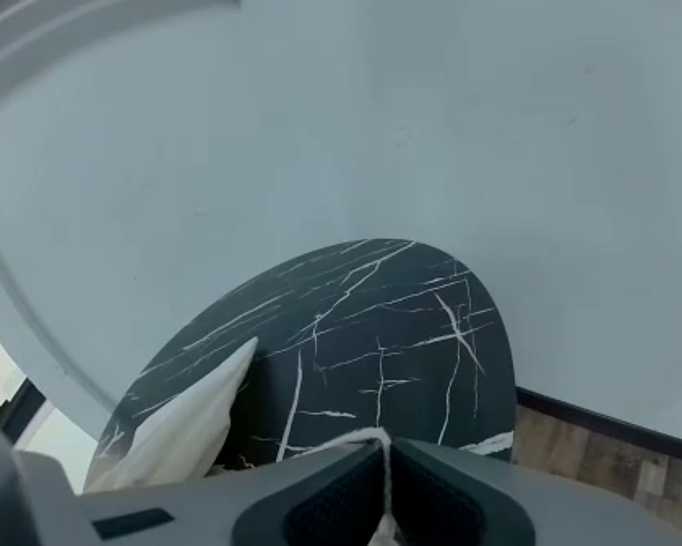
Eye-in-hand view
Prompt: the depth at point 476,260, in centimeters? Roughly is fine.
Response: Around 51 cm.

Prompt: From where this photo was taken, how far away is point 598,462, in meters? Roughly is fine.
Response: It's roughly 0.29 m from the lens.

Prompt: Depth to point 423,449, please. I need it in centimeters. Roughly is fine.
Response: It's about 7 cm away.

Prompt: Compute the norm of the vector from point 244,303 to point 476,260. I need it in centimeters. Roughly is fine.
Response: About 55 cm.

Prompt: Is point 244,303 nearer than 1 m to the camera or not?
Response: Yes

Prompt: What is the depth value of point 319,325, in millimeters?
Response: Depth: 329 mm.

